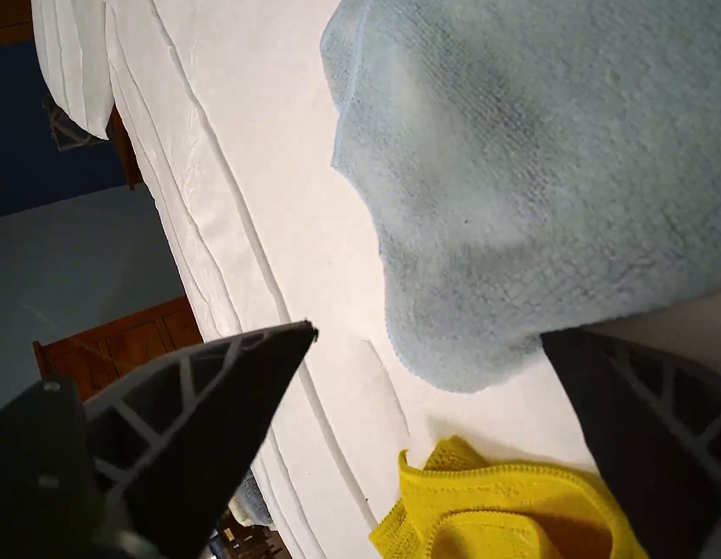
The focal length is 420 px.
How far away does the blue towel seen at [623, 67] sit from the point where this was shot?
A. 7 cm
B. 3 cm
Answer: A
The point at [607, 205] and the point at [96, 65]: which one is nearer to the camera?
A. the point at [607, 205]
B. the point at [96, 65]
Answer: A
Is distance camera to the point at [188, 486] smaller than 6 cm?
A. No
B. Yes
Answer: A
